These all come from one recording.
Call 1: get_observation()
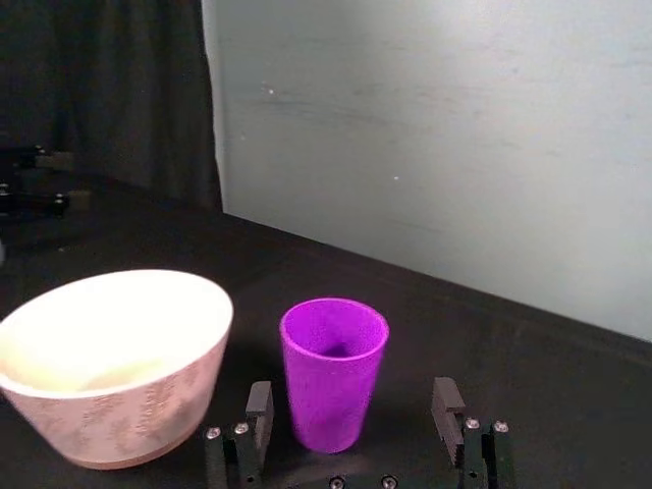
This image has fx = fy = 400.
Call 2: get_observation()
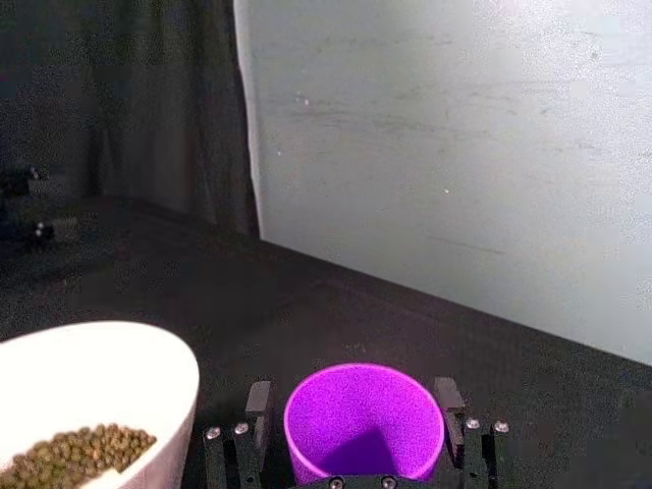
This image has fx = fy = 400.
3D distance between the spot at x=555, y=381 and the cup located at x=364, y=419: 0.187 meters
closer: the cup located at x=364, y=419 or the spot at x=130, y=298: the cup located at x=364, y=419
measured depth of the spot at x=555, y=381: 0.299 meters
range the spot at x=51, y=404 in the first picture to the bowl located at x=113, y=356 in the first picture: 0.116 meters
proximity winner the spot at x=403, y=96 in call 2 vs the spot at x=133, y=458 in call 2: the spot at x=133, y=458 in call 2
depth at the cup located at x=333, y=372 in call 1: 0.220 meters
